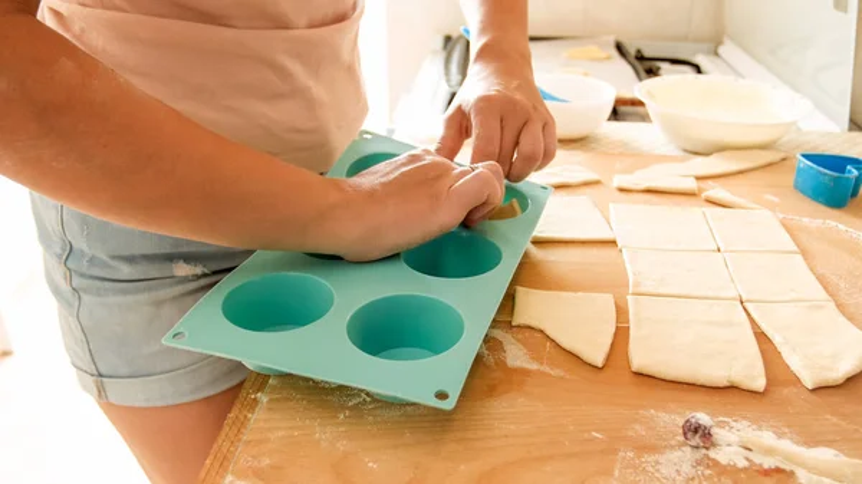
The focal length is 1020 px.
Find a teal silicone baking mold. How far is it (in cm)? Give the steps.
Position in the image: (369, 303)
Endpoints: (165, 343), (516, 266)
Size in pixels = sqrt((516 - 165)**2 + (343 - 266)**2) = 359 px
Real size ~ 23.8 cm
Distance from the camera = focal length * real size / size in pixels = 1020 * 23.8 / 359 = 67.6 cm
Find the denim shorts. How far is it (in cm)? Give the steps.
Position in the image: (131, 306)
Endpoints: (36, 194), (200, 398)
Size in pixels = sqrt((200 - 36)**2 + (398 - 194)**2) = 262 px
Real size ~ 18.0 cm
Distance from the camera = focal length * real size / size in pixels = 1020 * 18.0 / 262 = 70.1 cm
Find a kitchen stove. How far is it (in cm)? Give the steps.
Position in the image: (558, 62)
Endpoints: (411, 88), (821, 114)
Size in pixels = sqrt((821 - 411)**2 + (114 - 88)**2) = 411 px
Real size ~ 53.9 cm
Distance from the camera = focal length * real size / size in pixels = 1020 * 53.9 / 411 = 133.8 cm
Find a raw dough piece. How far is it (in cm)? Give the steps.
Position in the image: (717, 164)
Endpoints: (635, 174), (786, 155)
Size in pixels = sqrt((786 - 635)**2 + (174 - 155)**2) = 152 px
Real size ~ 14.1 cm
Distance from the camera = focal length * real size / size in pixels = 1020 * 14.1 / 152 = 94.6 cm
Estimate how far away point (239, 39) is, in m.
0.680
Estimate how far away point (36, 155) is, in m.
0.577
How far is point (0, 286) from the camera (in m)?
1.645
